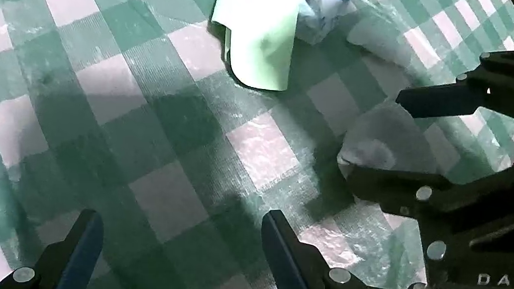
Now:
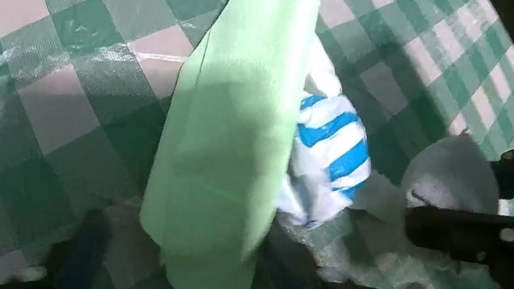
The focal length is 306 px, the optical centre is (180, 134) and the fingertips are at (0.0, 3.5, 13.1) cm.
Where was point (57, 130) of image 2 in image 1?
out of view
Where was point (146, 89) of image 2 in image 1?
out of view
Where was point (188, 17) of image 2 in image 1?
out of view
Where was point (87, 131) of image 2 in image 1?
out of view
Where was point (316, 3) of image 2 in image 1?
out of view
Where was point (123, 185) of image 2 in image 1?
[197, 14]
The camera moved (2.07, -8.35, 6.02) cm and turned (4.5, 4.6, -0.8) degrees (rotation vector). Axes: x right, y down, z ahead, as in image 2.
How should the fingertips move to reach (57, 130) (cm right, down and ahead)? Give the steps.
Same point in image 1: out of view, so can't triangulate
Estimated depth ≈ 12.9 cm
Right of the camera ≈ -5.5 cm
Down from the camera ≈ -0.2 cm
From the fingertips = (right, down, depth) - fingertips = (-5.5, -0.2, 12.9) - (0.0, 3.5, 13.1) = (-5.5, -3.7, -0.2) cm
Between the fingers? no
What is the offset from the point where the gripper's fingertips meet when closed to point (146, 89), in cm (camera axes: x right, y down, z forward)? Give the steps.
Same point in image 1: out of view, so can't triangulate
Estimated depth ≈ 14.1 cm
Right of the camera = (x - centre x) * depth / focal length = (146 - 180) * 14.1 / 306 = -1.6 cm
Down from the camera = (y - centre y) * depth / focal length = (89 - 134) * 14.1 / 306 = -2.1 cm
From the fingertips = (right, down, depth) - fingertips = (-1.6, -2.1, 14.1) - (0.0, 3.5, 13.1) = (-1.6, -5.6, 1.0) cm
Between the fingers? no
